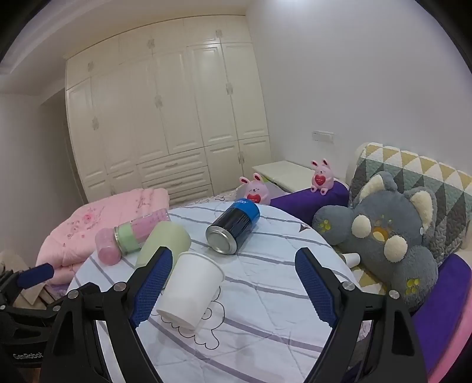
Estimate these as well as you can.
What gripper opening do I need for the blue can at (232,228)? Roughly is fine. About 6 centimeters
